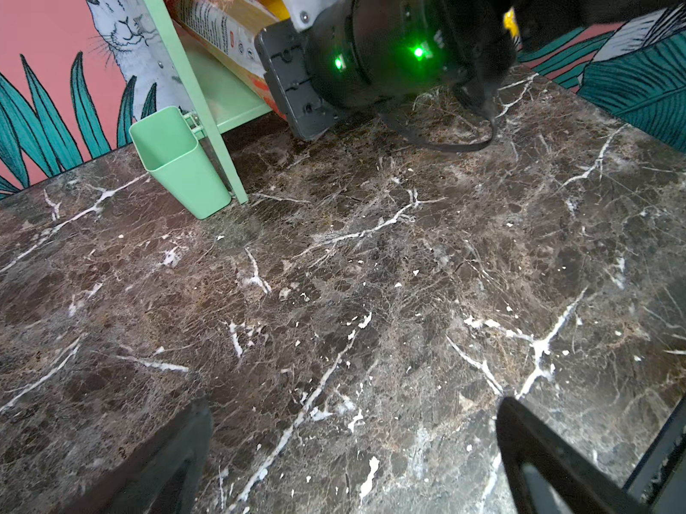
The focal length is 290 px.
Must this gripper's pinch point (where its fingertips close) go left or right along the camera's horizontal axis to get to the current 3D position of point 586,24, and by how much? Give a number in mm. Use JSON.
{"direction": "right", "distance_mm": 80}

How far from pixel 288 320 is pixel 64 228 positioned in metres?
0.348

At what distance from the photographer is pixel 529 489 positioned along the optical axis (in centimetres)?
8.1

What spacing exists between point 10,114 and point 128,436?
44.9 centimetres

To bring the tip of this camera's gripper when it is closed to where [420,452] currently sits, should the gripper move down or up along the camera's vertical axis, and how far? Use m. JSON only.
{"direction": "down", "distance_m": 0.122}

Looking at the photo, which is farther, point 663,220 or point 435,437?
point 663,220

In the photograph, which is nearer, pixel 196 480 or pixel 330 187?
pixel 196 480

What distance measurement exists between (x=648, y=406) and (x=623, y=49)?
55.0 cm

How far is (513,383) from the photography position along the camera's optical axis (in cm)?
29.5

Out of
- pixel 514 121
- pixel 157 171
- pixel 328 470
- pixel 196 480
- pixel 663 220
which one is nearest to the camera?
pixel 196 480

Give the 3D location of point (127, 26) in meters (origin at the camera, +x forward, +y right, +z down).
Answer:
(0.420, -0.312, -0.315)

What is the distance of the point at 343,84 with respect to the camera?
173mm

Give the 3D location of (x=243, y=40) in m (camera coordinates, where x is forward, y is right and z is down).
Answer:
(0.265, -0.092, -0.188)

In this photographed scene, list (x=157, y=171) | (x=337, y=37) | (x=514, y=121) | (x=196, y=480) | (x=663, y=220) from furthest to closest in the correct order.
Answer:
1. (x=514, y=121)
2. (x=663, y=220)
3. (x=157, y=171)
4. (x=337, y=37)
5. (x=196, y=480)

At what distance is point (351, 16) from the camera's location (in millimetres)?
145

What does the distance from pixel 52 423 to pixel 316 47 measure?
40.5cm

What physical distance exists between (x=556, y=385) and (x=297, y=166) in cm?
41.5

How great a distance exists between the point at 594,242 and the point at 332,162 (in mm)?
375

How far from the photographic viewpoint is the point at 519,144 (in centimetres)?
45.1

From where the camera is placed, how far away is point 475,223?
38.6cm

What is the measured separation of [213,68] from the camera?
35.6cm

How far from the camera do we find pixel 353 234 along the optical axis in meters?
0.387

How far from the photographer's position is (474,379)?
0.980 ft

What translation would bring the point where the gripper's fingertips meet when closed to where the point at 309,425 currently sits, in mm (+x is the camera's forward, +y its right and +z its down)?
(191, -34, 105)

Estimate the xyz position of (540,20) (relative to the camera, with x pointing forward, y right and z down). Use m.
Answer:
(0.100, 0.072, -0.080)

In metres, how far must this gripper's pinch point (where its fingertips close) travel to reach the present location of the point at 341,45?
0.168
